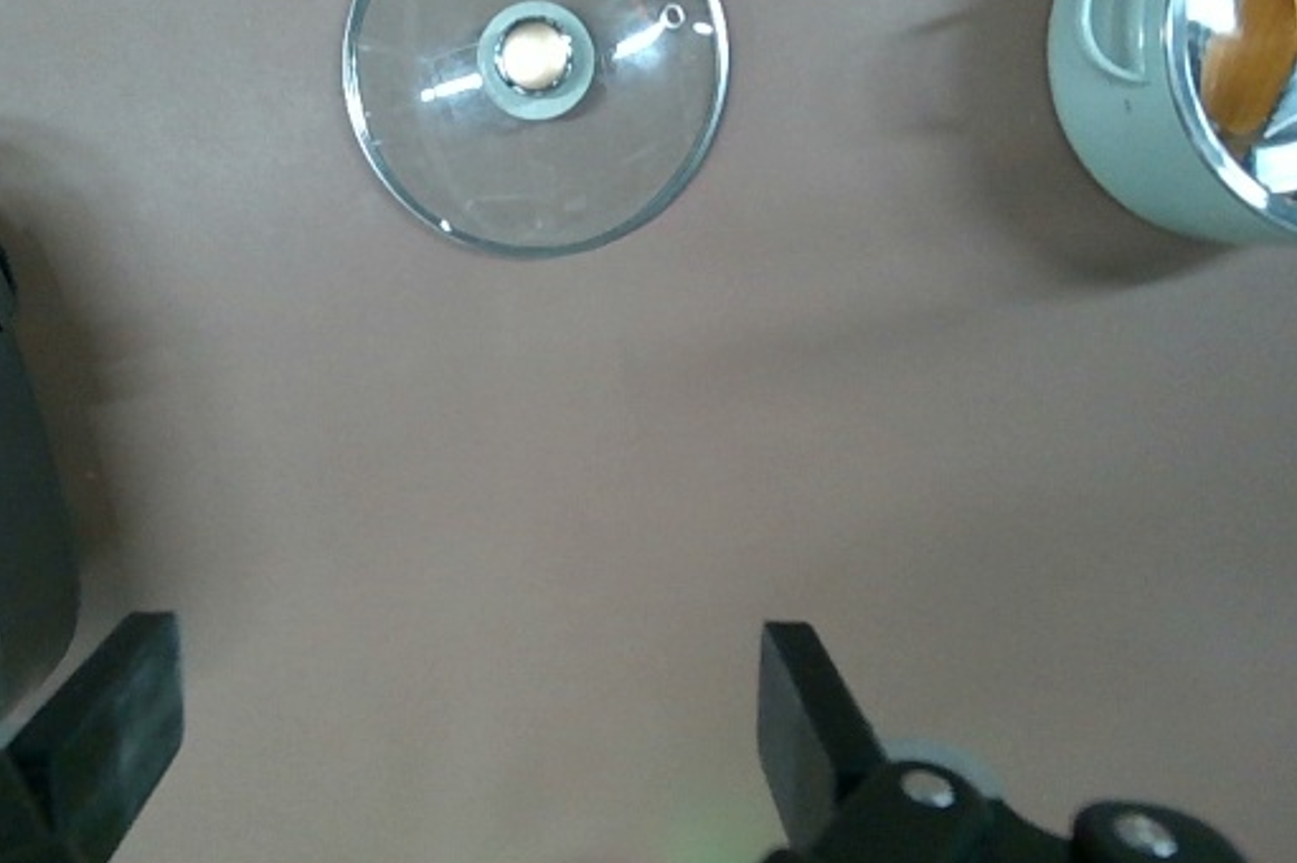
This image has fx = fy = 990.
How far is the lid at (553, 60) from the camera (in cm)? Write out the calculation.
Real size ≈ 23.8 cm
Opposite edges: (346, 60), (727, 60)
Size in pixels = 727 - 346 = 381 px
Distance = focal length × real size / size in pixels = 990 × 23.8 / 381 = 61.8 cm
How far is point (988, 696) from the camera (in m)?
0.67
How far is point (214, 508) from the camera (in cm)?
66.0
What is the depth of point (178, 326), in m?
0.64
